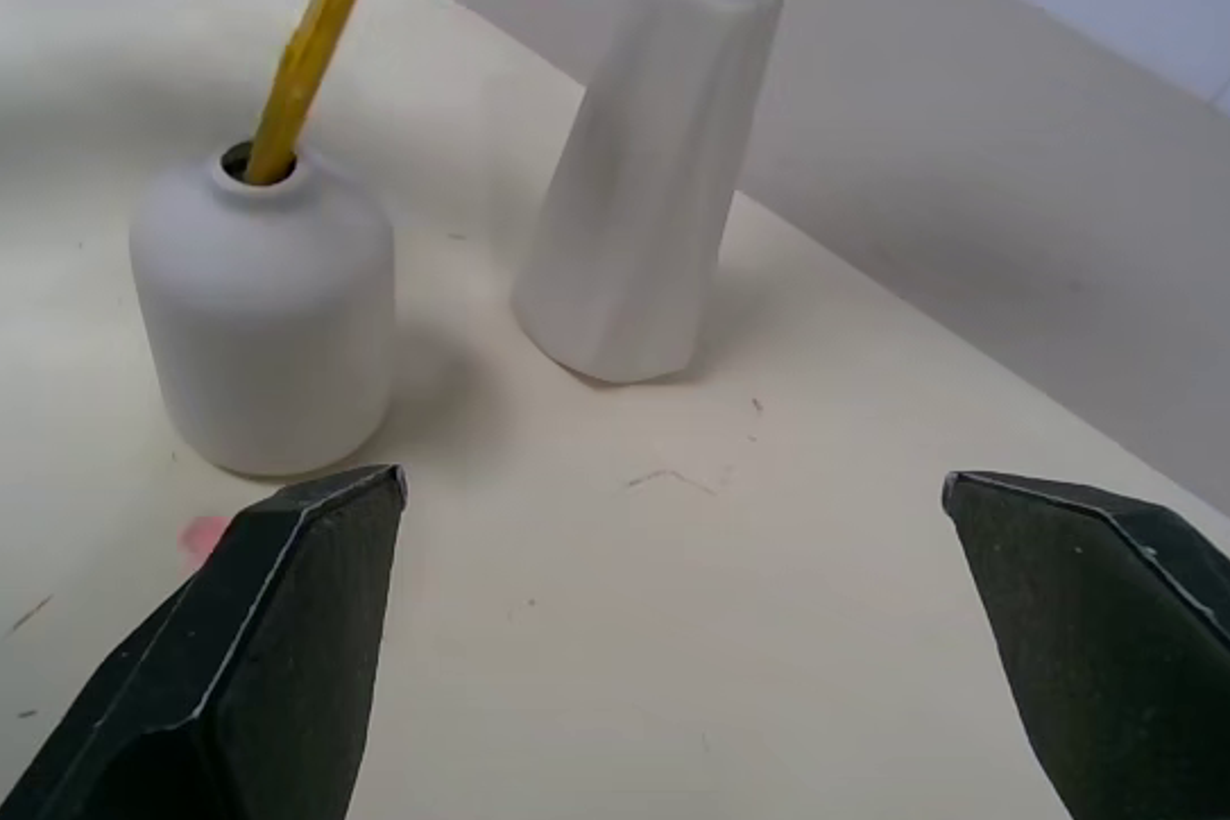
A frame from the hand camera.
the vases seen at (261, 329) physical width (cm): 6.7
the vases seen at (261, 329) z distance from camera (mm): 233
